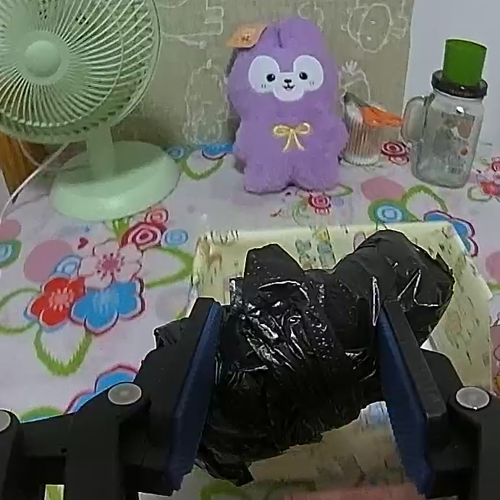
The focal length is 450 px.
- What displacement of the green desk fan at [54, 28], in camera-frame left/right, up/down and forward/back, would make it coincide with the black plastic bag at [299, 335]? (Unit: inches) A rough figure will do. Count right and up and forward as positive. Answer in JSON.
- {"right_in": 8, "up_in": -7, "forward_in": -9}
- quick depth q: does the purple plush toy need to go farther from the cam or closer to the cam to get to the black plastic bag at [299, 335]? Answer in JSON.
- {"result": "closer"}
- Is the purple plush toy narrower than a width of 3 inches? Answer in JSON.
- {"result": false}
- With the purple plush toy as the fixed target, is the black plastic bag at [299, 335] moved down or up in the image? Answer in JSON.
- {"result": "up"}
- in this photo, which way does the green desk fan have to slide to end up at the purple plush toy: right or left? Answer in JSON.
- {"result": "right"}
